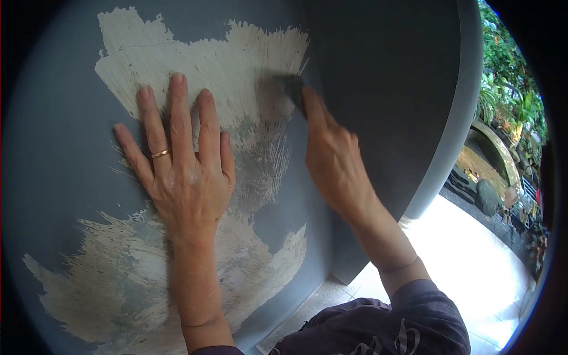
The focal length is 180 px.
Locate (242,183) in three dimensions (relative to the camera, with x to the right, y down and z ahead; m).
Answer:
(-0.045, -0.004, 0.244)

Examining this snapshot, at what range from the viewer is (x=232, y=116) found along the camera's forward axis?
0.187 metres

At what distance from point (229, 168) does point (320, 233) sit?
485 mm

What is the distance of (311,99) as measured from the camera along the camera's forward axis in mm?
197

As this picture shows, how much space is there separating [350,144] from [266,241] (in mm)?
262

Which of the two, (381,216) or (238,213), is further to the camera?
(238,213)

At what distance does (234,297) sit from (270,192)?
0.296 metres

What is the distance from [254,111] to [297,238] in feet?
1.181

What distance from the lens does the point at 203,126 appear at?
5.41 inches

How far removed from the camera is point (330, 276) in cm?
145.0

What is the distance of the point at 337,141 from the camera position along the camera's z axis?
176 millimetres

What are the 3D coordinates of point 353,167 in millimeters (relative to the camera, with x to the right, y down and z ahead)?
(83, -20, 182)

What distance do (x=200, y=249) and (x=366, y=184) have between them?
0.652 ft

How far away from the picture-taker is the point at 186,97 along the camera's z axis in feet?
0.415

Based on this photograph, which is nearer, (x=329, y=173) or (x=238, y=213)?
(x=329, y=173)

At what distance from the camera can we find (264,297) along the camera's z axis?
53.0cm

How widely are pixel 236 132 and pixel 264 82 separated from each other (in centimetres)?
7.0

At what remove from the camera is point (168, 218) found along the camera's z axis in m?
0.158

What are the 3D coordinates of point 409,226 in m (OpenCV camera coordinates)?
(1.245, 0.382, 1.340)

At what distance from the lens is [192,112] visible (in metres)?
0.151
